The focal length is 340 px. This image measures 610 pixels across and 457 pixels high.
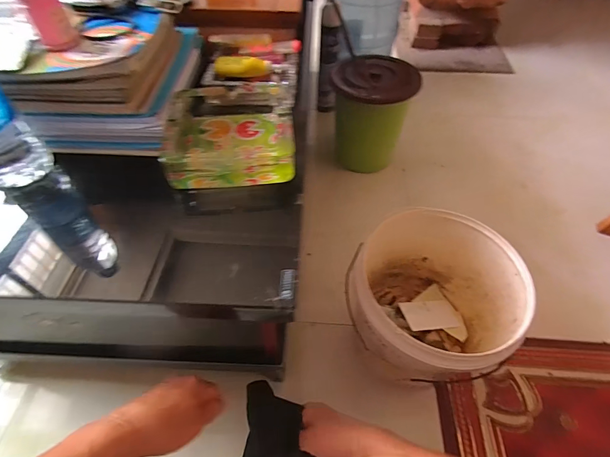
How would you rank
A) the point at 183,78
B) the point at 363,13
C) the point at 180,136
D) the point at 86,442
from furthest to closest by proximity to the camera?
the point at 363,13
the point at 183,78
the point at 180,136
the point at 86,442

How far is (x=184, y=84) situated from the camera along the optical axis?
1.448ft

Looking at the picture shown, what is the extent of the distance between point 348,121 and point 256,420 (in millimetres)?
768

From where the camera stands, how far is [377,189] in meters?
1.047

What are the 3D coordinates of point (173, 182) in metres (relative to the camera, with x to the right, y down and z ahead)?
(-0.140, -0.049, 0.368)

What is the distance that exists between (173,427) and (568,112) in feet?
4.892

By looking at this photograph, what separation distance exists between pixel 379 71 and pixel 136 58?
2.112ft

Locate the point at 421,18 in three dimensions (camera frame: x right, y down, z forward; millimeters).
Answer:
(456, -825, 1348)

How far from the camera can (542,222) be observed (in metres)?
0.916

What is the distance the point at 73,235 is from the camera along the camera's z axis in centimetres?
45.5

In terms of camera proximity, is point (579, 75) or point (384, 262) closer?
point (384, 262)

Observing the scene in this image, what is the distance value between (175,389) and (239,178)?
8.80 inches

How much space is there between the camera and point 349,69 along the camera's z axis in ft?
2.819

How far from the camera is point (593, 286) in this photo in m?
0.814

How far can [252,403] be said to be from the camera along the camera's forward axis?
503 millimetres

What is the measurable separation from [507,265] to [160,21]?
61.1 centimetres

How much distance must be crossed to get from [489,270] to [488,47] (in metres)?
1.159

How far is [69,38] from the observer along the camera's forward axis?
1.186ft

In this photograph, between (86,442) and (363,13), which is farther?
(363,13)

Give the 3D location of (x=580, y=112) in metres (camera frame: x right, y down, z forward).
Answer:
(0.958, -0.406, 1.199)

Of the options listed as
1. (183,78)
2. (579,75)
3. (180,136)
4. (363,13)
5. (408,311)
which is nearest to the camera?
(180,136)

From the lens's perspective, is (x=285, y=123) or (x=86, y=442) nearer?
(x=86, y=442)

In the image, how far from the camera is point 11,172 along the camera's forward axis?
1.279 ft
